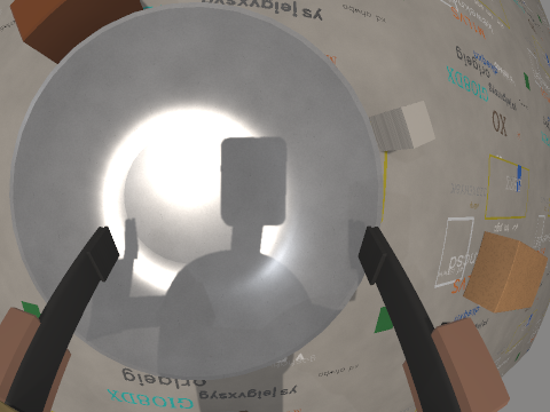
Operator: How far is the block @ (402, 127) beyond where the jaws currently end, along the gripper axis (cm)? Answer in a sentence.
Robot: The approach depth from the fingertips to the block @ (402, 127) is about 4.4 centimetres.
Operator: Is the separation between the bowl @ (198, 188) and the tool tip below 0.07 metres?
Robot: yes
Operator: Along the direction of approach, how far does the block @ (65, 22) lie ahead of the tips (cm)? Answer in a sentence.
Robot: Along where the gripper points, the separation between its tips and the block @ (65, 22) is 2.8 centimetres.
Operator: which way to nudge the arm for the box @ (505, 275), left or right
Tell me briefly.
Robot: The box @ (505, 275) lies to the gripper's right.
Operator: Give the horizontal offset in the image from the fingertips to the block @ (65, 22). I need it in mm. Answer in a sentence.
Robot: Relative to the jaws, the side-to-side position of the block @ (65, 22) is 80 millimetres left.
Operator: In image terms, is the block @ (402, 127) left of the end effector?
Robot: no
